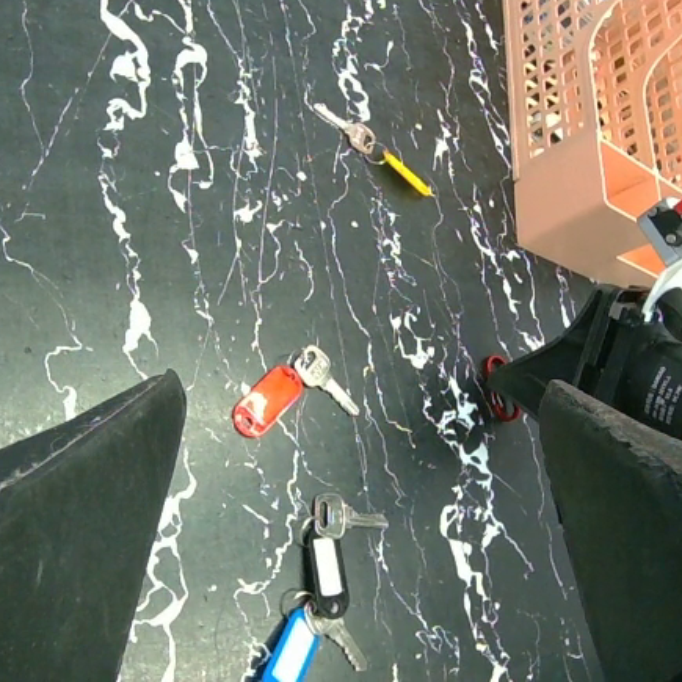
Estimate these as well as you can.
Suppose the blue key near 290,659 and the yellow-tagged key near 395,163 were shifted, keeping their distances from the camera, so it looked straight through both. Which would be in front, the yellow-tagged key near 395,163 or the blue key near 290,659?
the blue key
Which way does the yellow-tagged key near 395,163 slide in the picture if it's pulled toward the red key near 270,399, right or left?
left
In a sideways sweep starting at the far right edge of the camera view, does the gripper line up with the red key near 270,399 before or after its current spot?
after
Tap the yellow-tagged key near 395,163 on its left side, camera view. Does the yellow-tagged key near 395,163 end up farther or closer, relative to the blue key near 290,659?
farther
